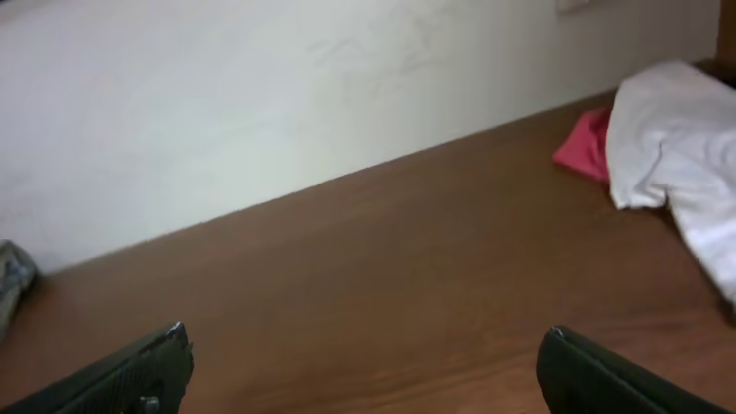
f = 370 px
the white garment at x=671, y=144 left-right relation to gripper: Right.
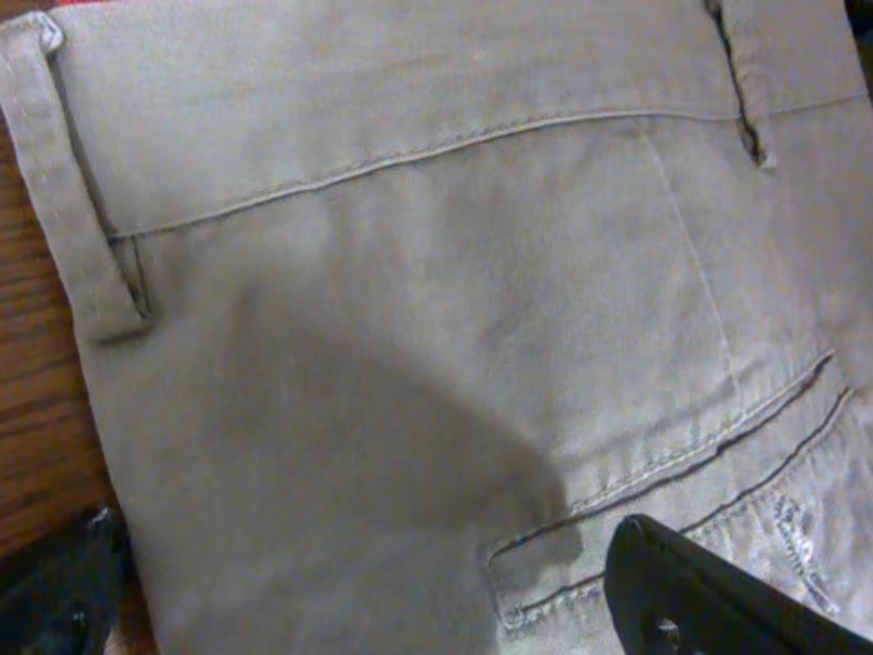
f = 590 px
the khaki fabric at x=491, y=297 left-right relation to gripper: Right.
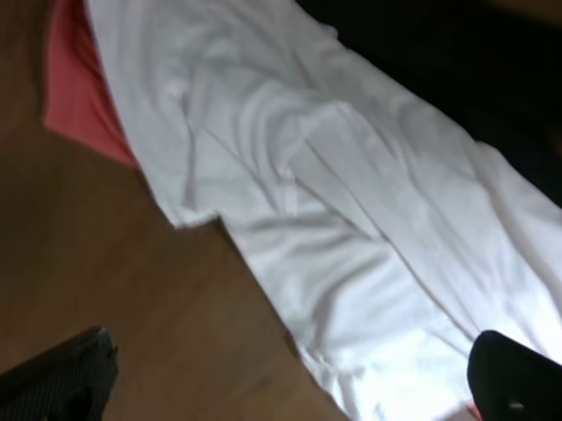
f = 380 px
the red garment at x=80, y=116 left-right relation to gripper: Left.
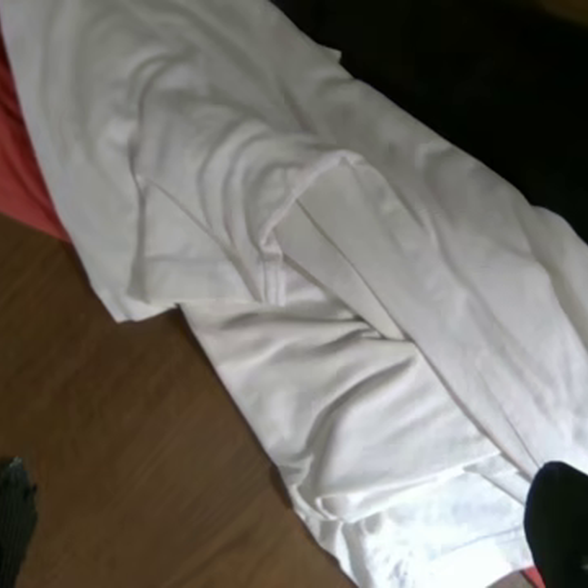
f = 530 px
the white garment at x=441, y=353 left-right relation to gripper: Right.
